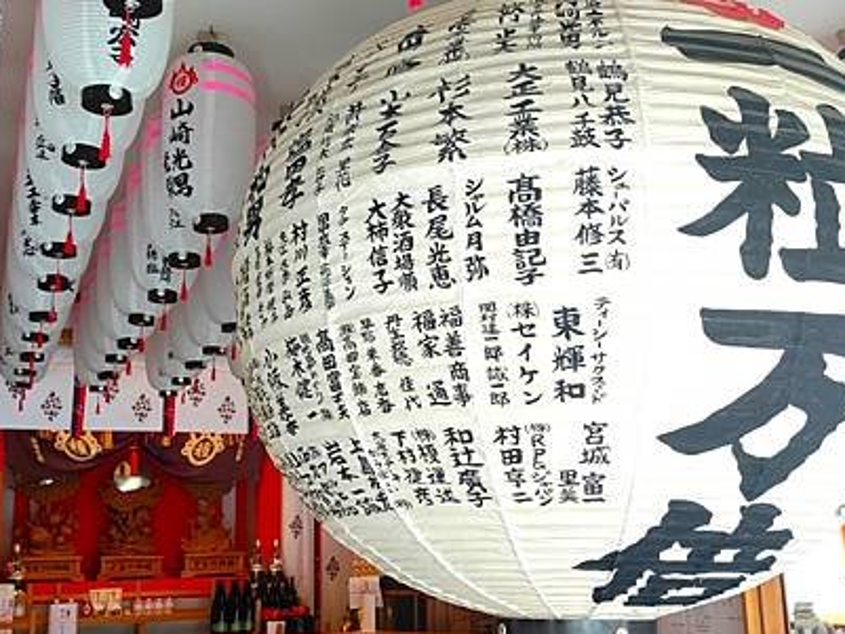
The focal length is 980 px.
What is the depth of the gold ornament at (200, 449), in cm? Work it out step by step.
Edge pixels: (180, 449), (225, 449)
Real size ≈ 32.0 cm
Apparent size = 225 - 180 = 45 px
Distance from the camera = focal length × real size / apparent size = 980 × 32.0 / 45 = 696.9 cm
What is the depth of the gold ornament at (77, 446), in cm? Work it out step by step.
Edge pixels: (52, 446), (103, 447)
Real size ≈ 34.1 cm
Apparent size = √((103 - 52)² + (447 - 446)²) = 51 px
Distance from the camera = focal length × real size / apparent size = 980 × 34.1 / 51 = 655.3 cm
